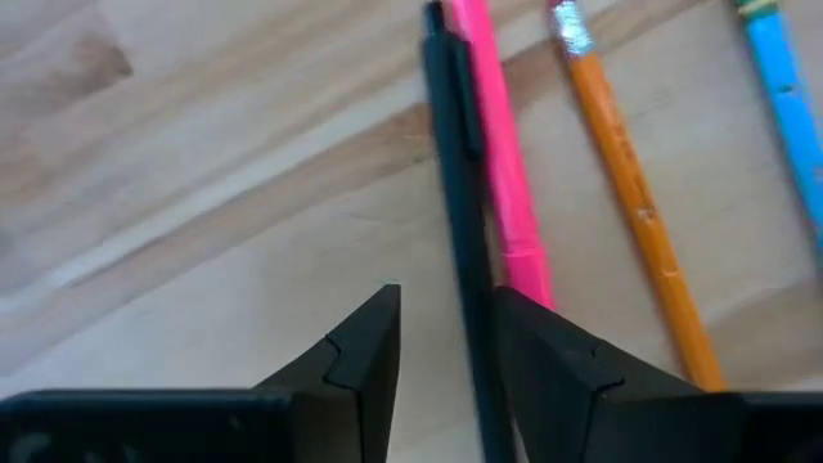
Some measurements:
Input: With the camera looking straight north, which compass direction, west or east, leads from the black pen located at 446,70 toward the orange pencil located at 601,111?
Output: East.
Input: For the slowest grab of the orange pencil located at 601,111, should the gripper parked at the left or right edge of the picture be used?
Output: Left.
